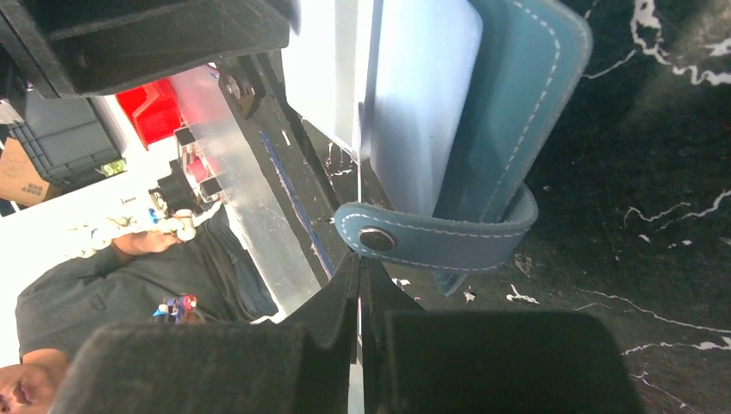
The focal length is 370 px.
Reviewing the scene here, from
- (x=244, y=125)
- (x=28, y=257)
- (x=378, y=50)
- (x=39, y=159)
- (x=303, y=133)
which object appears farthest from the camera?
(x=39, y=159)

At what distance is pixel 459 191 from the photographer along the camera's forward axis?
11.1 centimetres

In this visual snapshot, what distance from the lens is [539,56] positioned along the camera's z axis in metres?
0.073

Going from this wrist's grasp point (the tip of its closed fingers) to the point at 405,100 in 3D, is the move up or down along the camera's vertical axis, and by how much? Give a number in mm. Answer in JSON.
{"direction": "up", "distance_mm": 53}

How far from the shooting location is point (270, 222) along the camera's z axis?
0.489 m

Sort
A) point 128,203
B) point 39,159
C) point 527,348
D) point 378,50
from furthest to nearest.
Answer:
point 39,159 > point 128,203 > point 378,50 > point 527,348

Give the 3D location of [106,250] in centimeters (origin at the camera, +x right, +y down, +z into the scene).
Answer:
(-76.2, 11.6, 108.6)

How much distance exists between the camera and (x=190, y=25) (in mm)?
133

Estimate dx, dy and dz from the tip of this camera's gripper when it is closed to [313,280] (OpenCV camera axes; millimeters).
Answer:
(-53, 63, 281)

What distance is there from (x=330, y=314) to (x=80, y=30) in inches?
4.39

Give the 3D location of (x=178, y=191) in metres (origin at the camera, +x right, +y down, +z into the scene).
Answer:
(-0.484, -0.051, 0.957)

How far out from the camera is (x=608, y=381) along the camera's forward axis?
3.0 centimetres

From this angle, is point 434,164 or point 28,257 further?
point 28,257

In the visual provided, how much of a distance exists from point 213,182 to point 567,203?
728 mm

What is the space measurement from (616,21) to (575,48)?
1.12 inches

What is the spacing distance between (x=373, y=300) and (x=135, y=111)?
2.290ft

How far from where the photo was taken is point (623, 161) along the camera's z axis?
0.313 ft

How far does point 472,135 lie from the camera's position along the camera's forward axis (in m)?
0.099

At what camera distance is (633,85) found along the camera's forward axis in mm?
86

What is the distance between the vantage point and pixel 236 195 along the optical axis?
2.023ft

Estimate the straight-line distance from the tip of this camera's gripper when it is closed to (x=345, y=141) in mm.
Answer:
55

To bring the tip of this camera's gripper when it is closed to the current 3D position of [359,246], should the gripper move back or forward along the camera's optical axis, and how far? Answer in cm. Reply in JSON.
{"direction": "back", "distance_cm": 5.0}

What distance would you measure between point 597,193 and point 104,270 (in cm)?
129.7

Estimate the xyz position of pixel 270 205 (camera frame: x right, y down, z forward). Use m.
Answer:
(-0.114, -0.006, 0.443)

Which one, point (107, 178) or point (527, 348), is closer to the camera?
point (527, 348)

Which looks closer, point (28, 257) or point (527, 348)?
point (527, 348)

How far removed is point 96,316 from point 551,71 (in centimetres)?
123.2
